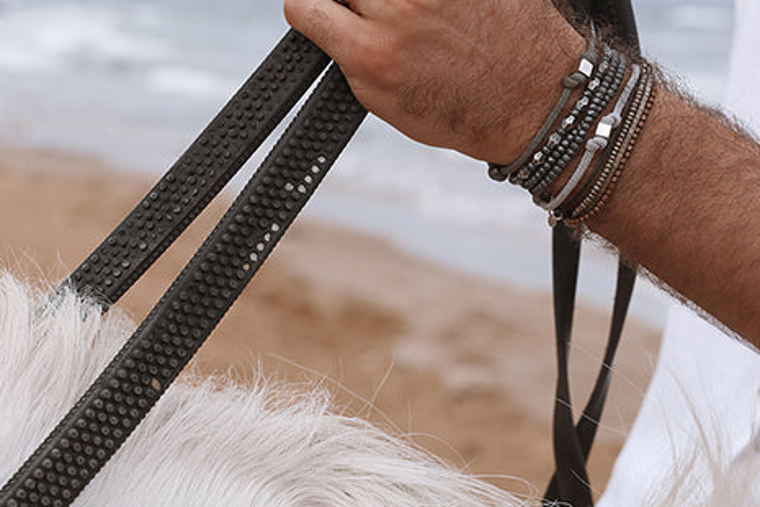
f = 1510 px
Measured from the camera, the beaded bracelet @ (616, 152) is 22.9 in away.
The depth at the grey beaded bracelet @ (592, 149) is 22.7 in.
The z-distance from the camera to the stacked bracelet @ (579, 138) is 22.7 in.
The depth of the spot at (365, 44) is 21.2 in.
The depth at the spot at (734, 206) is 23.0 in.
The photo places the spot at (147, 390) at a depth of 19.3 in.
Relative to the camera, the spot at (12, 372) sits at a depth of 20.0 in.
